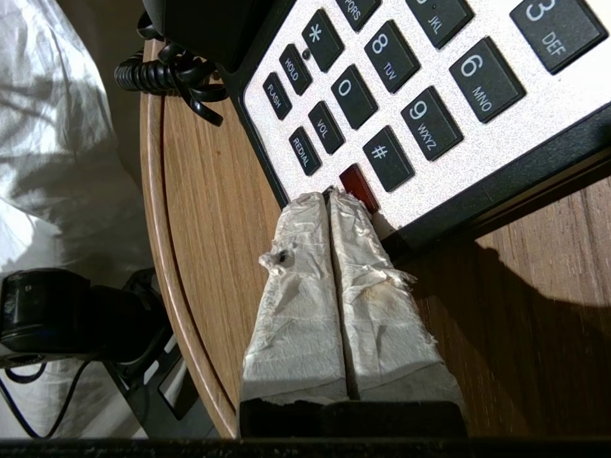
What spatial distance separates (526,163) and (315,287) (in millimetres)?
50

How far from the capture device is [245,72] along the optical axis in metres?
0.145

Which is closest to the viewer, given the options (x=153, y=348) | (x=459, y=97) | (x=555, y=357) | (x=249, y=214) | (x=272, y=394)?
(x=272, y=394)

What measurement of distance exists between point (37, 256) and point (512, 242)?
554 mm

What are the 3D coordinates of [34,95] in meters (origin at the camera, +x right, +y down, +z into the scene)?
(-0.255, -0.125, 0.372)

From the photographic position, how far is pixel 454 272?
13.9cm

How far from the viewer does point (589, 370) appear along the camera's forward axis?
11.7 cm

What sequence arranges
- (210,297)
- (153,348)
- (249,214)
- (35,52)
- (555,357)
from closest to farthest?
(555,357) → (249,214) → (210,297) → (35,52) → (153,348)

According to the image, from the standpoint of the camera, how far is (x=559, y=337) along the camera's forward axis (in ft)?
0.396

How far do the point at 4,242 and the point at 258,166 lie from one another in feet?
1.748

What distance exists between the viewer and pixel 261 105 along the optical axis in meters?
0.143

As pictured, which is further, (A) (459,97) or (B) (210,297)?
(B) (210,297)

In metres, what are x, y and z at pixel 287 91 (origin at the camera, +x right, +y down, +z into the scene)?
(-0.006, -0.044, 0.132)

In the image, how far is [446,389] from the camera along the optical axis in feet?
0.234

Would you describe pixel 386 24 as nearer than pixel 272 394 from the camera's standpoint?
No

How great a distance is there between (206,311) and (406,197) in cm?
17.3

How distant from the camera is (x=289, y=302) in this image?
0.084 meters

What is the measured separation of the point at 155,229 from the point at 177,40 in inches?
6.12

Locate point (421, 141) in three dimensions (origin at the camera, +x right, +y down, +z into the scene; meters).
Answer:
(0.028, -0.021, 0.099)

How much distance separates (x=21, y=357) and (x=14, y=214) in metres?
0.204

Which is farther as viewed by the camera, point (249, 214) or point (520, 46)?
point (249, 214)

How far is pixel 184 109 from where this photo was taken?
0.231m

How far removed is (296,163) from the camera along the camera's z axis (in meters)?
0.136
